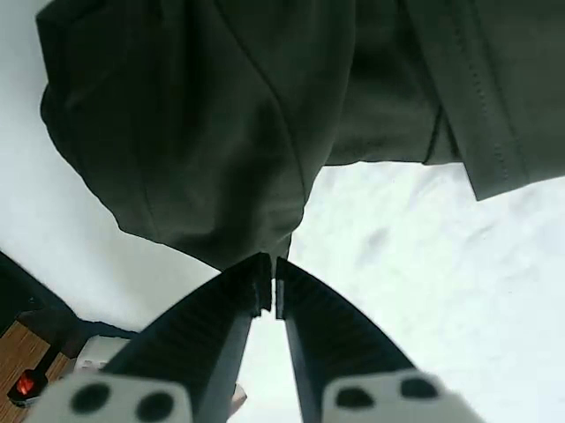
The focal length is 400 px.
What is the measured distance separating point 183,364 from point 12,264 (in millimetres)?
186

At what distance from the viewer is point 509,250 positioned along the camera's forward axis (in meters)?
0.170

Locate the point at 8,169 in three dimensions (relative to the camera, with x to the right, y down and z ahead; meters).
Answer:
(-0.127, -0.019, 0.179)

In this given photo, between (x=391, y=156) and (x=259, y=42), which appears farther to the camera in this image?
(x=391, y=156)

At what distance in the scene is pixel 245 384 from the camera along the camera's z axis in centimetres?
26.4

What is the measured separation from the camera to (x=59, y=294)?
23.0cm

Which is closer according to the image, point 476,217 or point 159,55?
point 159,55

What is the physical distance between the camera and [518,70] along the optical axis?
0.123 metres

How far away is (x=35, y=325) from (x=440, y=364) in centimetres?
24.8

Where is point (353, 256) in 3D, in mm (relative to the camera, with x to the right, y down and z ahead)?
(28, 20, 183)

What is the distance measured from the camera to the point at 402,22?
0.122 metres

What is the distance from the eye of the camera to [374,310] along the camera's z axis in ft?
0.668

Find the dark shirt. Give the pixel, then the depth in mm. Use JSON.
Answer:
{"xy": [222, 132], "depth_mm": 136}

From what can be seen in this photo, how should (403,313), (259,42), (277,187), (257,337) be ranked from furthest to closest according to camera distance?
(257,337) → (403,313) → (277,187) → (259,42)

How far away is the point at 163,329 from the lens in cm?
9.7

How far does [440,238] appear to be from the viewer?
0.171 metres

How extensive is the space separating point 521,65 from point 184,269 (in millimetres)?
167

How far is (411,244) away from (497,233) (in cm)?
3.4
